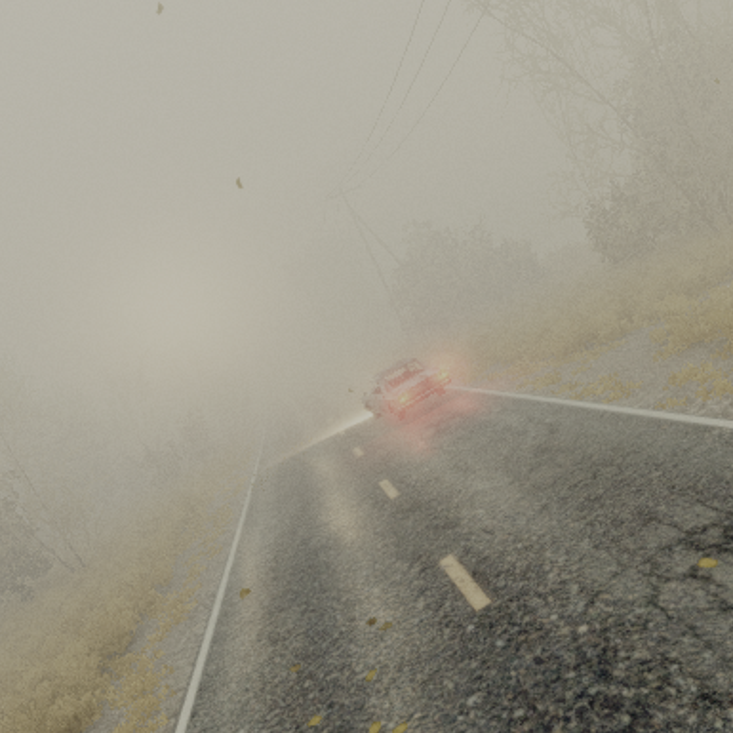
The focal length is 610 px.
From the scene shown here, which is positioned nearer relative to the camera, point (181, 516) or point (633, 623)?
point (633, 623)

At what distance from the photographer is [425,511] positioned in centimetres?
919

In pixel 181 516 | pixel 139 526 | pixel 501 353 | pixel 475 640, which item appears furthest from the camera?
pixel 139 526

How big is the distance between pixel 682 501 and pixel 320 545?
250 inches

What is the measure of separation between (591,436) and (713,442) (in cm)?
215

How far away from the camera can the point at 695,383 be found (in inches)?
356

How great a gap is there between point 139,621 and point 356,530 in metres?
5.80

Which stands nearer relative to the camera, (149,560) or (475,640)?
(475,640)

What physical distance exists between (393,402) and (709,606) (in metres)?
13.0

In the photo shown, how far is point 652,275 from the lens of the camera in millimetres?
18292

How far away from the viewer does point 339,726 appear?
5.25m

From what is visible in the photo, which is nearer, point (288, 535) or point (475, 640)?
point (475, 640)

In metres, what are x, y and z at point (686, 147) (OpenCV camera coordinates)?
(11.28, -7.65, 21.04)

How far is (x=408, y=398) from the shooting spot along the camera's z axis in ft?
54.2

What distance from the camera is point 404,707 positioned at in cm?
499

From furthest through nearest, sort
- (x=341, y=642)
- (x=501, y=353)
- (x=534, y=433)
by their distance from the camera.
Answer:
(x=501, y=353) → (x=534, y=433) → (x=341, y=642)

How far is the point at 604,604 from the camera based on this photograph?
4823 mm

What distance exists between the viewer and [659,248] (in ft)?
70.9

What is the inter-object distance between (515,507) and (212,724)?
14.1 feet

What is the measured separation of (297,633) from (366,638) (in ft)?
4.92

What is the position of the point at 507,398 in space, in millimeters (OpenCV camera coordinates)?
(3249, 762, 13699)
